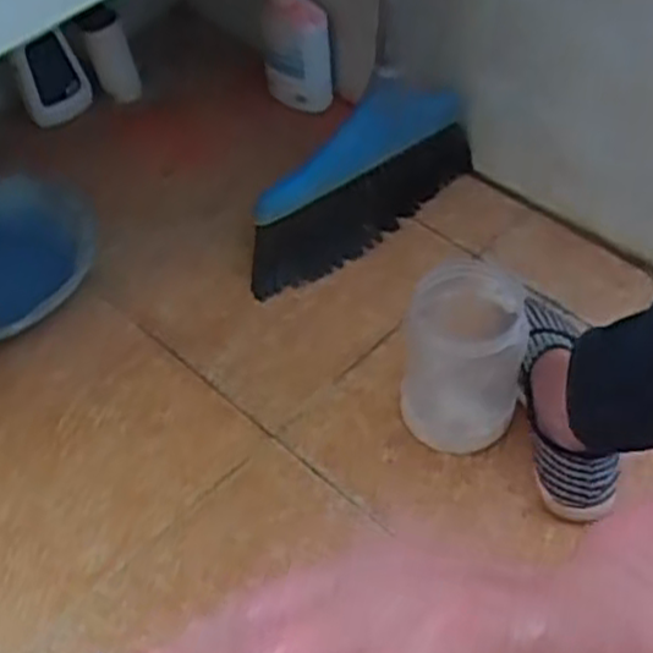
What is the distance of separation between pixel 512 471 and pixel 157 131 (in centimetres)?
58.0

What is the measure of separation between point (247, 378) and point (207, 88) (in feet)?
1.286

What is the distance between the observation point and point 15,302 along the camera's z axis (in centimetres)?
91.7

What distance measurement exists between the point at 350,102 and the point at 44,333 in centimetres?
42.8

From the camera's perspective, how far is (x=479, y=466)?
0.788 metres

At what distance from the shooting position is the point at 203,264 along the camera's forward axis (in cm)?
93.4

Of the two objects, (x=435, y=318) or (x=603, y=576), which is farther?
(x=435, y=318)

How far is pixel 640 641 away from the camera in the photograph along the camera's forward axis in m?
0.215

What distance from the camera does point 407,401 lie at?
79.3cm

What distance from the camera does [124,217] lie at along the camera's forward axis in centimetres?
100.3

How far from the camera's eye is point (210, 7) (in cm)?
100.9

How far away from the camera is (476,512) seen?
75.9cm

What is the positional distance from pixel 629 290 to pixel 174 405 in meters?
0.469

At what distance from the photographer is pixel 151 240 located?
0.965 m

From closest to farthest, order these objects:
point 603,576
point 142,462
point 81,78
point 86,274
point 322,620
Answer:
point 322,620
point 603,576
point 142,462
point 86,274
point 81,78

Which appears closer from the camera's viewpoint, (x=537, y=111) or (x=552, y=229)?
(x=537, y=111)

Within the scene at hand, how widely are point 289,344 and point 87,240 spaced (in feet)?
0.788

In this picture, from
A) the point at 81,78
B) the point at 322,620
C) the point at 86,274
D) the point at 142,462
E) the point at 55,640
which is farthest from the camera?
the point at 81,78

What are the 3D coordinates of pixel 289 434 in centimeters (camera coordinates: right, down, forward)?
(-3.5, 10.1, 81.9)

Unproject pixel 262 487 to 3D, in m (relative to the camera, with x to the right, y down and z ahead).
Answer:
(-0.058, 0.144, 0.787)

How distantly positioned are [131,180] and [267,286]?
0.240 m

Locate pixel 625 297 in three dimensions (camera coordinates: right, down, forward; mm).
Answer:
(301, -29, 902)
